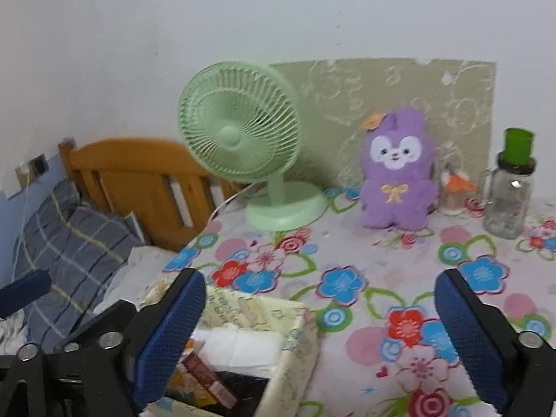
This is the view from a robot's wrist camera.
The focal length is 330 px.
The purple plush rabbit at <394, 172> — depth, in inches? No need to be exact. 22 in
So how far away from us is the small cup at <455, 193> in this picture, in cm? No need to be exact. 56 cm
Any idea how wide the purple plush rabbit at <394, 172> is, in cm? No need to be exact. 13 cm
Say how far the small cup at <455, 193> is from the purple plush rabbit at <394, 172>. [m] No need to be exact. 0.13 m
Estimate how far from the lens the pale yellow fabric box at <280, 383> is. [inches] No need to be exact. 10 in
